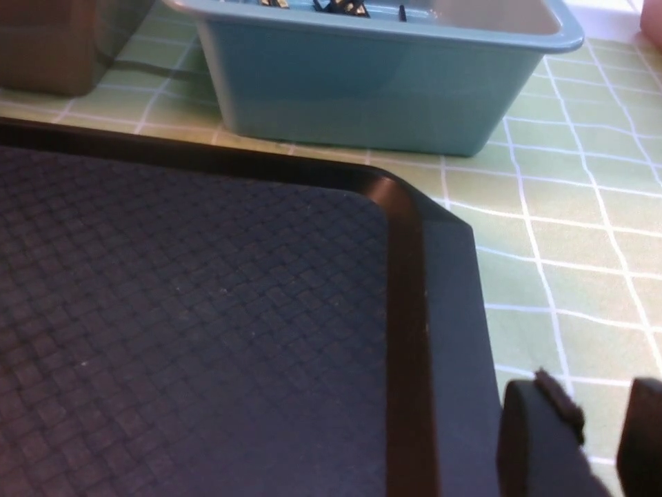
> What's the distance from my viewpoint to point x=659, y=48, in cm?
56.1 cm
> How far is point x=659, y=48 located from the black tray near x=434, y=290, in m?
0.438 m
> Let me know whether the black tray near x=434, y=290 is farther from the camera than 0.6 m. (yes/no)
no
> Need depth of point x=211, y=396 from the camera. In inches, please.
8.9 in
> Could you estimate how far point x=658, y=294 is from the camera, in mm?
318 mm
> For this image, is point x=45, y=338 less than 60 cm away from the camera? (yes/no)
yes
